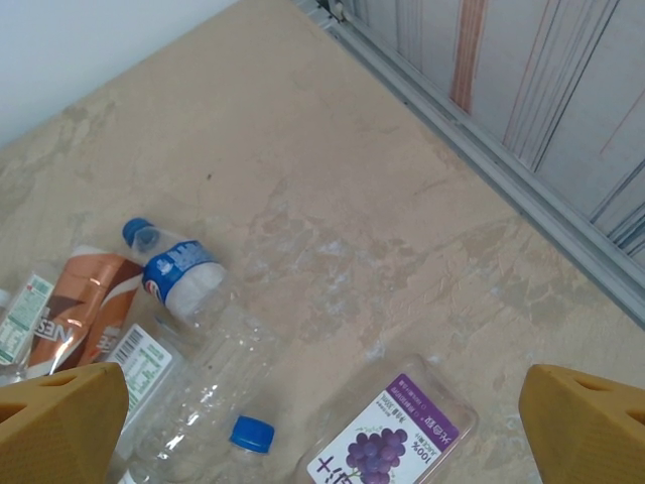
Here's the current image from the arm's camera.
Q: What's the straight distance from the blue cap seen at (x=250, y=434) over to the grape-label bottle seen at (x=388, y=439)? I need it in centimetres. A rough figure will do. Answer in a sentence.
A: The segment joining the blue cap and the grape-label bottle has a length of 10 cm.
Q: The blue cap length? I need it in centimetres. A rough figure will do. Answer in a sentence.
A: The estimated length of the blue cap is 3 cm.
